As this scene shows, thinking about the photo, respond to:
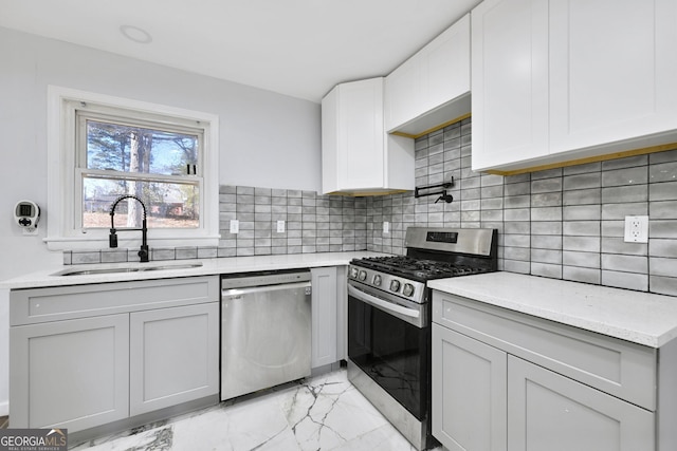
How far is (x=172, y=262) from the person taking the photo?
2.13 meters

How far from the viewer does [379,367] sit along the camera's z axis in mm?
1800

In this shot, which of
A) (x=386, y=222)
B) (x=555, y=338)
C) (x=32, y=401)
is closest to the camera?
(x=555, y=338)

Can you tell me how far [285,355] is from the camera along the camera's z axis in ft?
6.48

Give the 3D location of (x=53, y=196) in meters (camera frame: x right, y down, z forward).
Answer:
(-1.90, -0.19, 1.85)

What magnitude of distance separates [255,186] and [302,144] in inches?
25.2

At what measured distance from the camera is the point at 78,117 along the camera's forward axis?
6.61 ft

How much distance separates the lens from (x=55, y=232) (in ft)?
6.11

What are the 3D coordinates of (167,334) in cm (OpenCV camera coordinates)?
(-103, 66, 167)

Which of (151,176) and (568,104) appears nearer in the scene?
(568,104)

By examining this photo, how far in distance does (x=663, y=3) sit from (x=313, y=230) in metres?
2.42

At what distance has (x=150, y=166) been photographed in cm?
223

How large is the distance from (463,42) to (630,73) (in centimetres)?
86

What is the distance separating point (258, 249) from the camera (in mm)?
2531

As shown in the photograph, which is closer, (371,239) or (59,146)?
(59,146)

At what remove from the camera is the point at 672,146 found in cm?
111

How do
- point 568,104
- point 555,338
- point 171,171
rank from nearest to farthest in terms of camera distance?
point 555,338
point 568,104
point 171,171

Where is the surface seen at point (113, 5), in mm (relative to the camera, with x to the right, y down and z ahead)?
(-1285, -1257, 1587)

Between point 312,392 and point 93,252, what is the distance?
1842 mm

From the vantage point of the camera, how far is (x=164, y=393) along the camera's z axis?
1.67m

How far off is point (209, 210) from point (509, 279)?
88.1 inches

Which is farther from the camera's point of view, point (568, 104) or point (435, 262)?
point (435, 262)

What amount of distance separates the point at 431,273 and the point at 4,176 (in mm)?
2700
